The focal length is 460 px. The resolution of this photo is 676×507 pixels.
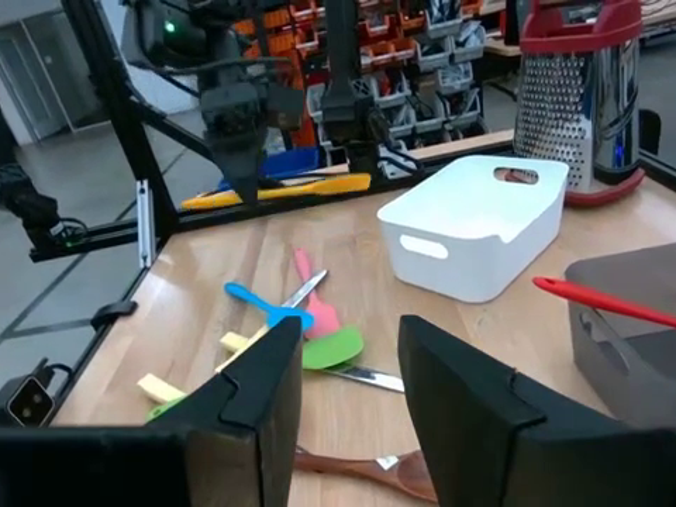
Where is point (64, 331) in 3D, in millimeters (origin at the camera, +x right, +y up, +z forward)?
(-1374, -393, 2172)

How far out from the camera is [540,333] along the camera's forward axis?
1.386 ft

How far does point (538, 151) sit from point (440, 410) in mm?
600

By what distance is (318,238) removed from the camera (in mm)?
668

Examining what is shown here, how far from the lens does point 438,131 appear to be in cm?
232.5

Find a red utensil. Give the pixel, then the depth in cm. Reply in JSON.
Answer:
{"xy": [641, 313], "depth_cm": 31.6}

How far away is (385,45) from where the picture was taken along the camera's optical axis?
2174 mm

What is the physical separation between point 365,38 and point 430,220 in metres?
1.915

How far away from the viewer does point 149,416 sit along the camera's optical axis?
41.9 cm

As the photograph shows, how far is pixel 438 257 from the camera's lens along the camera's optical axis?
1.533 feet

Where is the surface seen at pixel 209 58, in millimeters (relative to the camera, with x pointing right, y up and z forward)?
(-136, 206, 471)

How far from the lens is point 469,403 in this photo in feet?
0.230

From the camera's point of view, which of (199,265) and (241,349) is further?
(199,265)

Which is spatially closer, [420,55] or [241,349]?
[241,349]

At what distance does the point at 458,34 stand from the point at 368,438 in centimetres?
214.8

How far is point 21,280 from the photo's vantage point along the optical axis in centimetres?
279.1

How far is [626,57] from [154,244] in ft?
2.234

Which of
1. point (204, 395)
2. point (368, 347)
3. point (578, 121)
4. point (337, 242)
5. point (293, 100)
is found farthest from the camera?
point (337, 242)
